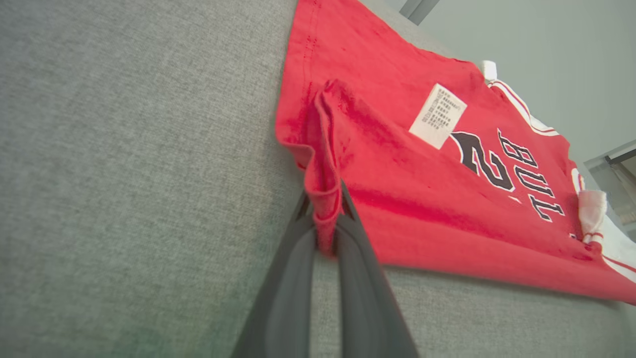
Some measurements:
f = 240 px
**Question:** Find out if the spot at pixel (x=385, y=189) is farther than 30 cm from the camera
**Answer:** no

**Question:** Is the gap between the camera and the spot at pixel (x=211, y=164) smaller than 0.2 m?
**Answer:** yes

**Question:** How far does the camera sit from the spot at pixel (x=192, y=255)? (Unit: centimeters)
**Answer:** around 8.9 cm

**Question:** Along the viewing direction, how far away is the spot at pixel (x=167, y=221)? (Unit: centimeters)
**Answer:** around 8.9 cm

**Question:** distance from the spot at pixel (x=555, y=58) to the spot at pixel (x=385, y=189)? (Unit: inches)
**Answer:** around 33.2 in

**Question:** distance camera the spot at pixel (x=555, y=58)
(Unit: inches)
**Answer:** around 24.5 in

